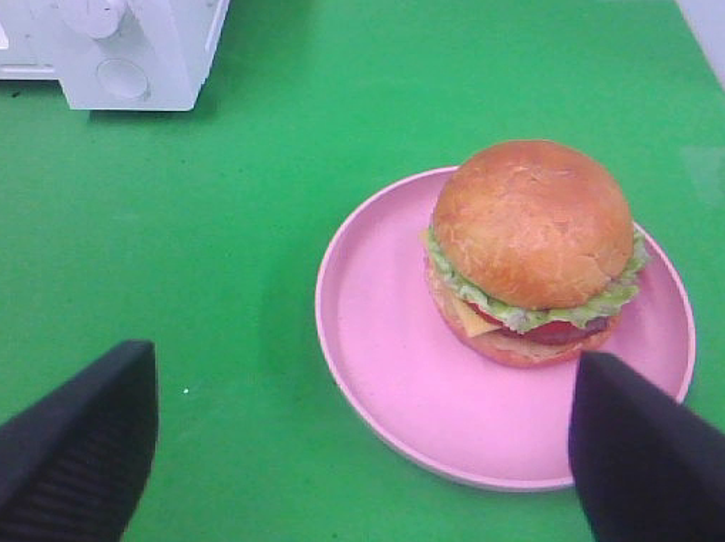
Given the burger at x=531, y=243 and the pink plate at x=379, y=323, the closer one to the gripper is the burger.
